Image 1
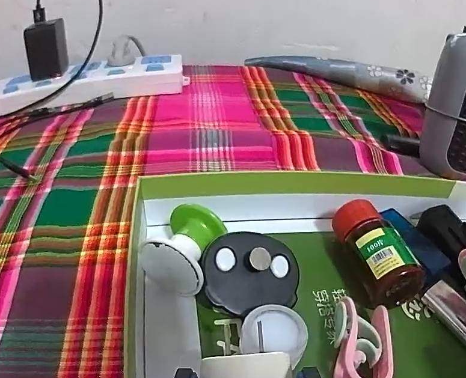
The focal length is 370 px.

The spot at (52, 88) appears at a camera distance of 13.9 inches.
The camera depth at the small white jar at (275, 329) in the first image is 5.4 inches.
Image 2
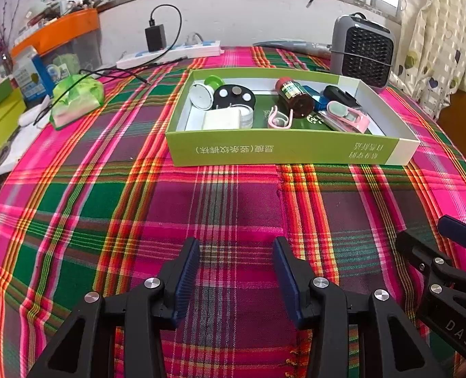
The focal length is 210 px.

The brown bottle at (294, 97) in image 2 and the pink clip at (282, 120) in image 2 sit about 1.3 inches from each other.
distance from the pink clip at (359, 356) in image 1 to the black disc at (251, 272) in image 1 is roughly 2.3 inches
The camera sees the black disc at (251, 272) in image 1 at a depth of 6.3 inches.
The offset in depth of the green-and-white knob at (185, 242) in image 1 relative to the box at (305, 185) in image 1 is -1.8 inches.
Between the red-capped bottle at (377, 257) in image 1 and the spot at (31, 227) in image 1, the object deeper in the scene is the spot at (31, 227) in image 1.
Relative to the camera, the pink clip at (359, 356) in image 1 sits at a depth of 5.1 inches.
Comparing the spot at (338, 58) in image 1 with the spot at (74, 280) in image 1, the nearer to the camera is the spot at (74, 280) in image 1.
